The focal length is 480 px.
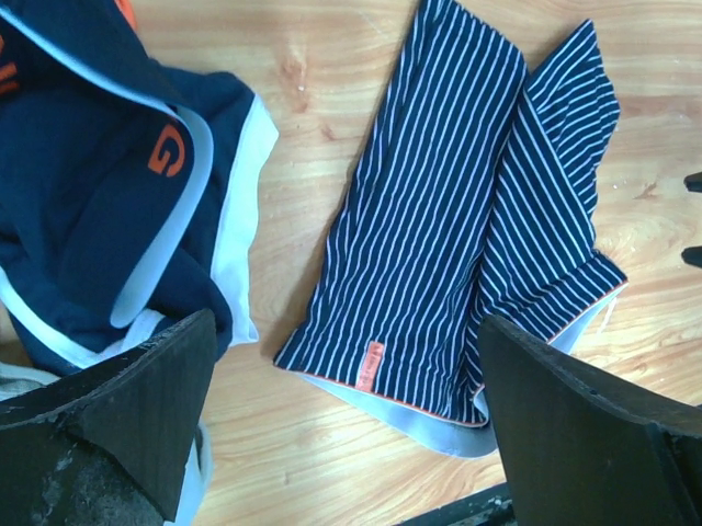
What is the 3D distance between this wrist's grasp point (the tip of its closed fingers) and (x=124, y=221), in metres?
0.095

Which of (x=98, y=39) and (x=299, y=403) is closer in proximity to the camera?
(x=98, y=39)

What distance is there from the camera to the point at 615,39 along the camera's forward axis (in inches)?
12.69

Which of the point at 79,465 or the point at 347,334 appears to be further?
the point at 347,334

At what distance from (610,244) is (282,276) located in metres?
0.250

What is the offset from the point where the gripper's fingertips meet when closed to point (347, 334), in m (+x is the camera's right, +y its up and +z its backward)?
(-0.001, -0.023, -0.125)

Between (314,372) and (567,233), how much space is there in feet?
0.564

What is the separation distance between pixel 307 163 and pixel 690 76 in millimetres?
312

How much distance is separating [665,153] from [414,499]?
316mm

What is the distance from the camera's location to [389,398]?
0.931 feet

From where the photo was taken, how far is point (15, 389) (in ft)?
0.634

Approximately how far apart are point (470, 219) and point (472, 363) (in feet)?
0.298

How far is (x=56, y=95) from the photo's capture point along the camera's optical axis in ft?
0.558

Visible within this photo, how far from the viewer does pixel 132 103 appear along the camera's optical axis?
0.183 metres

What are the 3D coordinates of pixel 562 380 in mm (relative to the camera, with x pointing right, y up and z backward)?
(42, -23, -93)

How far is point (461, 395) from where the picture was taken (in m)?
0.312

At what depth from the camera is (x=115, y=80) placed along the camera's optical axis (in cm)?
14.9

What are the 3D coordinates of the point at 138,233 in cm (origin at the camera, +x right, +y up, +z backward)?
(-7.9, 1.1, -17.6)

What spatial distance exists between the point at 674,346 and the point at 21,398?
467mm

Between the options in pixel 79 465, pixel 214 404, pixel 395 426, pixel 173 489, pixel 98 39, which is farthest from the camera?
pixel 395 426

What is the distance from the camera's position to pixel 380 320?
28.3cm

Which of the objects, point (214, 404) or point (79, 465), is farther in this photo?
point (214, 404)

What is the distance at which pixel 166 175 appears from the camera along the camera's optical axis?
180mm

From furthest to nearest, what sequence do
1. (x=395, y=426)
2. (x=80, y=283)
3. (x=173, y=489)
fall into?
(x=395, y=426), (x=80, y=283), (x=173, y=489)

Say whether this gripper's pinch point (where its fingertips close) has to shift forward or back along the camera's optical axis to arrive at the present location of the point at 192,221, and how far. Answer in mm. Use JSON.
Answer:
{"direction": "forward", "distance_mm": 48}

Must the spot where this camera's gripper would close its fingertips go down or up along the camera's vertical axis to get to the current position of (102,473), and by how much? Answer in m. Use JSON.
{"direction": "down", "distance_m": 0.017}

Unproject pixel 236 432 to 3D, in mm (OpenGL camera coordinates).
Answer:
(-64, -95, -263)
